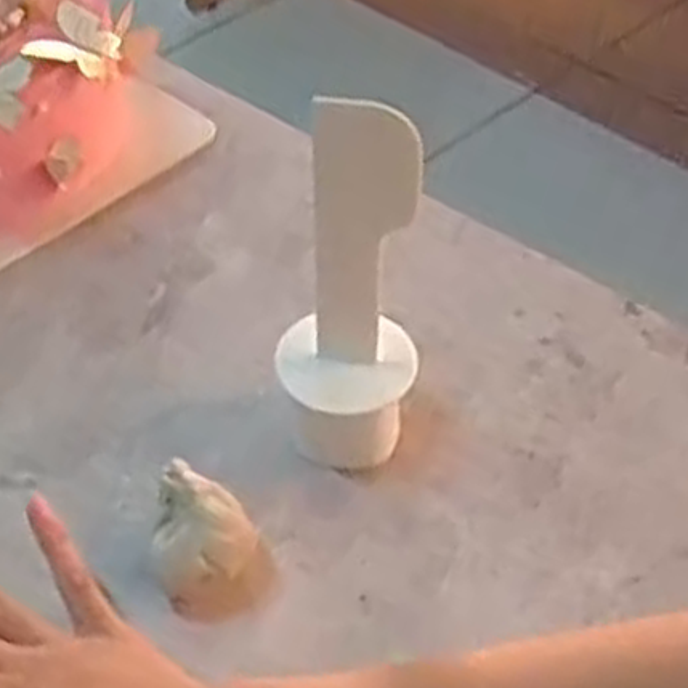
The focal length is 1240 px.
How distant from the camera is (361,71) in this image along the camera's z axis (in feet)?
5.557

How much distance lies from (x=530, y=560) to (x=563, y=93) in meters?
1.258

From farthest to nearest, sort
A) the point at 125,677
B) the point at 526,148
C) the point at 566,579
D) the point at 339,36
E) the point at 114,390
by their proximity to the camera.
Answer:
the point at 339,36 > the point at 526,148 > the point at 114,390 > the point at 566,579 > the point at 125,677

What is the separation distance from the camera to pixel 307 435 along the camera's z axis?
21.30 inches

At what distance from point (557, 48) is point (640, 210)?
0.803ft

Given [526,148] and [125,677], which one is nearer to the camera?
[125,677]

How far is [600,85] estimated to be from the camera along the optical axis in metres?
1.640

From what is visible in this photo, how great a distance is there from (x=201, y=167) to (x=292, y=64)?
1.070 meters

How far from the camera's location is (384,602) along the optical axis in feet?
1.624

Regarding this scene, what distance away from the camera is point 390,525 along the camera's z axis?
520mm

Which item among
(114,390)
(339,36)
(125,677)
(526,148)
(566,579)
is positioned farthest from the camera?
(339,36)

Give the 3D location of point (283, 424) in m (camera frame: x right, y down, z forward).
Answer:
(-0.027, 0.035, 0.545)

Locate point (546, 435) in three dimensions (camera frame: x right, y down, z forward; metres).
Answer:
(0.088, 0.039, 0.555)

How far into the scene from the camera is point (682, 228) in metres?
1.547

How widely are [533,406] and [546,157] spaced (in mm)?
997

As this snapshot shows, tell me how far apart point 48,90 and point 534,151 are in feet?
3.250

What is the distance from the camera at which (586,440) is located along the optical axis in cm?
55.6

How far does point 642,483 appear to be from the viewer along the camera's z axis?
0.541 metres

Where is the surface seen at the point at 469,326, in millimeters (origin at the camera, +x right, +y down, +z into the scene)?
(58, -9, 589)

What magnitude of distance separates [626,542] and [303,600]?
13.3 centimetres

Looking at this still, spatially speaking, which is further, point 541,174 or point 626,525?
point 541,174

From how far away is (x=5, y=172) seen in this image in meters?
0.614
